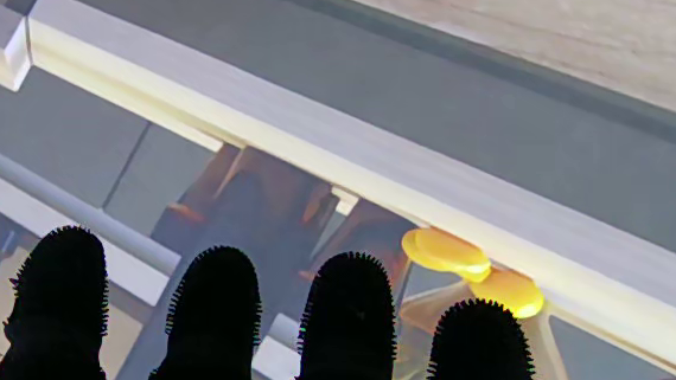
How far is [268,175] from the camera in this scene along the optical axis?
503 mm

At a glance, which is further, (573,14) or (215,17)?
(215,17)

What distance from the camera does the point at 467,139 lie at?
49.2 centimetres

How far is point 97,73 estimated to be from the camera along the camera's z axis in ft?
1.762

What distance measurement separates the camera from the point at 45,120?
538 mm

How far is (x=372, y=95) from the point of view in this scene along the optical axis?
0.506 meters

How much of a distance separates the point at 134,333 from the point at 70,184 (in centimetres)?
14.2

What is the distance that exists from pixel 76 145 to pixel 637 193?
41.2cm

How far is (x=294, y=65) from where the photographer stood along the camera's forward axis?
517 millimetres

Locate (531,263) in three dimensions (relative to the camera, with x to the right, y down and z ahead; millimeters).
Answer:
(121, 49, 473)

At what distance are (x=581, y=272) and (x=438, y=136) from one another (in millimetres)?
126

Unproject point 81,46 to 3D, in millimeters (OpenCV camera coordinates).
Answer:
(-224, -128, 541)

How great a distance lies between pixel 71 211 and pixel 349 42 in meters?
0.265

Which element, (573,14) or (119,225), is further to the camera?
(119,225)

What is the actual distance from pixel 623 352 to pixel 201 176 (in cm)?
30.3

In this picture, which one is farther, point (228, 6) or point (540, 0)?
point (228, 6)

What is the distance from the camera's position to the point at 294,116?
0.509m

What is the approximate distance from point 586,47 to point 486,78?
3.06 inches

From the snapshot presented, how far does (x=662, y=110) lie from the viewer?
1.578 feet

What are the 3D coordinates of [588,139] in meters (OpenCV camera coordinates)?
(0.157, -0.033, 0.484)

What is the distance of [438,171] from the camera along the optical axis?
0.490 m
